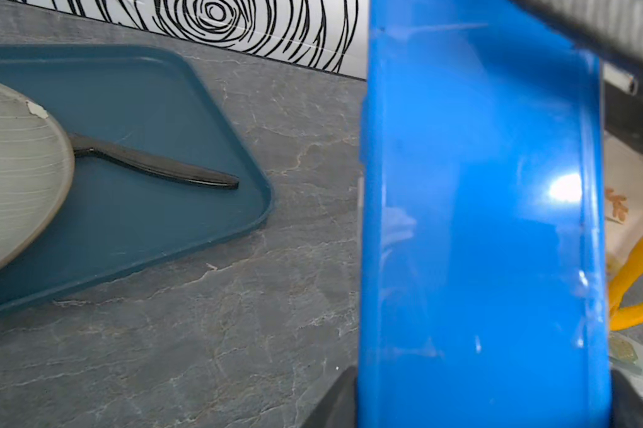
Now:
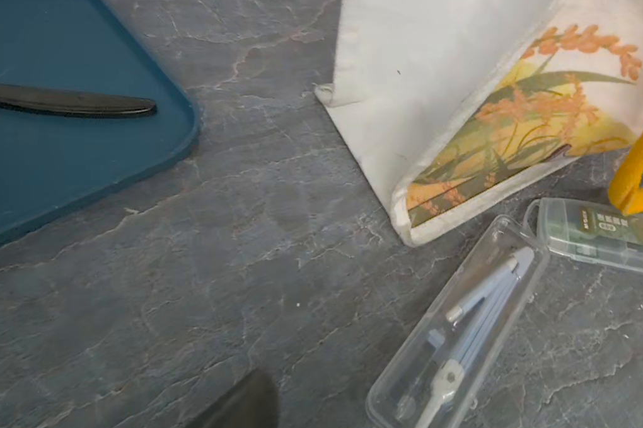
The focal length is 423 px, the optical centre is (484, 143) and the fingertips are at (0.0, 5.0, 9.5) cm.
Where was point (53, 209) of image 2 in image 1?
[160, 256]
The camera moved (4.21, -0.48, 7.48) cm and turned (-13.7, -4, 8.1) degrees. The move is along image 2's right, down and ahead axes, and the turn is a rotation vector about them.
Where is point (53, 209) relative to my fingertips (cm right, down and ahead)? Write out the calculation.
Same point in image 1: (160, 256)
Lens distortion: small
Without the rotation = (160, 256) rotated by (13.7, 4, -8.1) degrees = (227, 188)
Disparity in x = 227 − 53 = 174 px
Pixels from centre = 227 − 484 = -257 px
Depth = (focal length × move right − pixels from centre × move ahead) ÷ disparity = (423 × 4.21 − (-257) × 7.48) ÷ 174 = (1780.83 − (-1922.36)) ÷ 174 = 3703.19 ÷ 174 = 21.3 cm
Right of the camera ≈ -21.8 cm
Down from the camera ≈ 3.1 cm
Offset = (right, down, depth) − fingertips = (-21.8, 3.1, 21.3) − (0.0, 5.0, 9.5) = (-21.8, -1.9, 11.8) cm
If I closed now, would that point be between the fingertips? no
